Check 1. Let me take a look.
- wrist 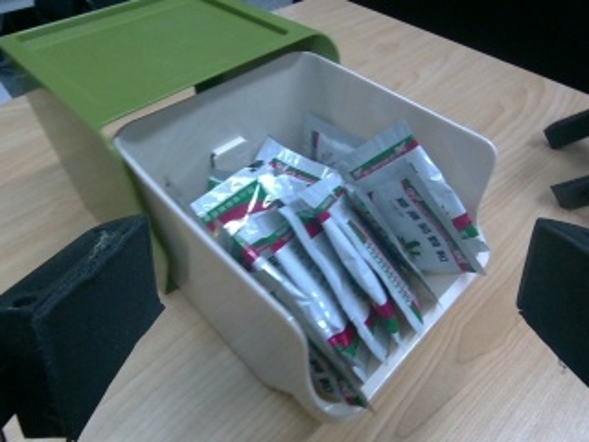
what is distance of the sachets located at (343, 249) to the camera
16.9 cm
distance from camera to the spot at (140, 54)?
22.1 cm
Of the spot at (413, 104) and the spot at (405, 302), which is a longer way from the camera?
The spot at (413, 104)
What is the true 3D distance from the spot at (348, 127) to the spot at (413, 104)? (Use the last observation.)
4.9 cm
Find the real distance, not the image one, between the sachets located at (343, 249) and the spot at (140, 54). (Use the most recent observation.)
15.7 cm
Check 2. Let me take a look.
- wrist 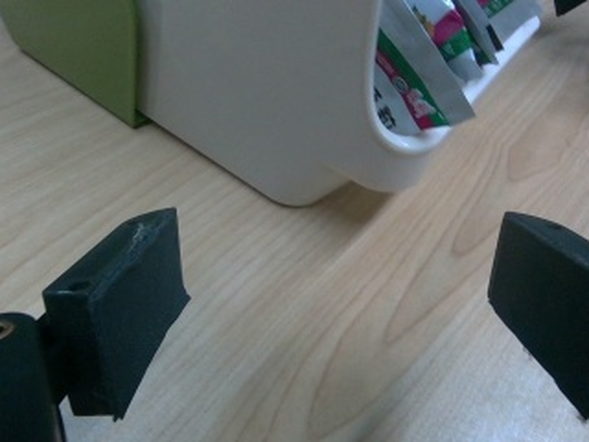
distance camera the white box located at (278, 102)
12.8 cm
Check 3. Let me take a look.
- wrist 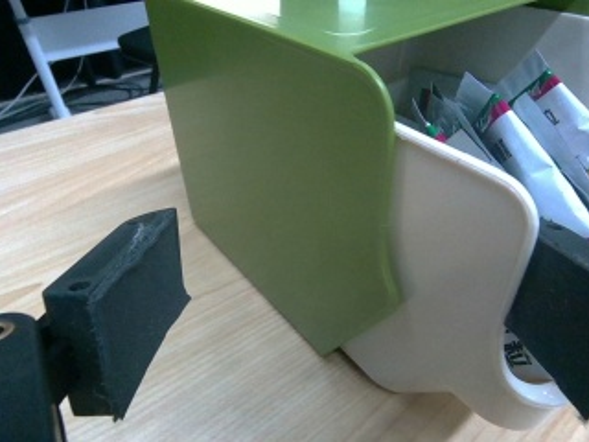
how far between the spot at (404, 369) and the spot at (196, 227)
15.0 cm
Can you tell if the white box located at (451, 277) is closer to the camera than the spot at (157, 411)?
Yes
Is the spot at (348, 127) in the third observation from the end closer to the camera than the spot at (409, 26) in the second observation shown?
No
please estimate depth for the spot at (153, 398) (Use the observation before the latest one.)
12.0 cm
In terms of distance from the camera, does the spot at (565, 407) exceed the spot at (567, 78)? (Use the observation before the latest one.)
No
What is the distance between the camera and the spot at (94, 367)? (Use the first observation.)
6.8 cm
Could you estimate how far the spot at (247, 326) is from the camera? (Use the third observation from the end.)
17.9 cm
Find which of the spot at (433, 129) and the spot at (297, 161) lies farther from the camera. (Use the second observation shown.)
The spot at (297, 161)
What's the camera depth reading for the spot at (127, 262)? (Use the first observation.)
7.7 cm
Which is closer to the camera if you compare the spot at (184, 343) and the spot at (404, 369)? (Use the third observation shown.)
The spot at (404, 369)
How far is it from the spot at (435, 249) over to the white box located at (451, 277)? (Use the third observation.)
0.8 cm
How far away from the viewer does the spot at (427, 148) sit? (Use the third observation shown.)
8.0 cm
